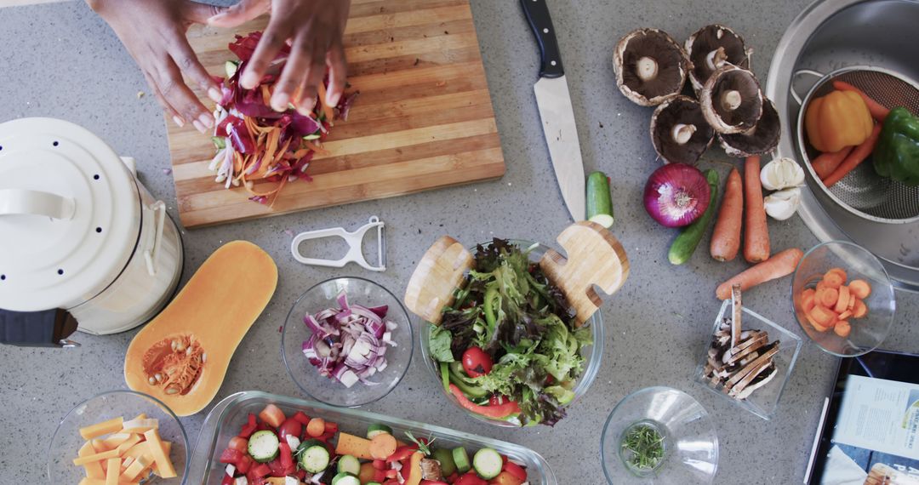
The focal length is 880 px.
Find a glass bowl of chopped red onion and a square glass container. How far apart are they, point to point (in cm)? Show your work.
Glass bowl of chopped red onion: at (347, 342), depth ≈ 104.1 cm
Square glass container: at (780, 359), depth ≈ 110.3 cm
Difference across the image ≈ 53.5 cm
Depth difference = 110.3 − 104.1 = 6.2 cm
Total distance = √(difference across the image² + depth difference²) = √(53.5² + 6.2²) = 53.9 cm
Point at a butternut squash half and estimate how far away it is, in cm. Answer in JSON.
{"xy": [202, 329], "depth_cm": 103.6}
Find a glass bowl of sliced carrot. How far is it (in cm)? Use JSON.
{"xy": [842, 299], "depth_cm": 111.1}
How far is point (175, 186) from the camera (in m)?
1.07
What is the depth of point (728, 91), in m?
1.12
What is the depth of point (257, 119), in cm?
102.5
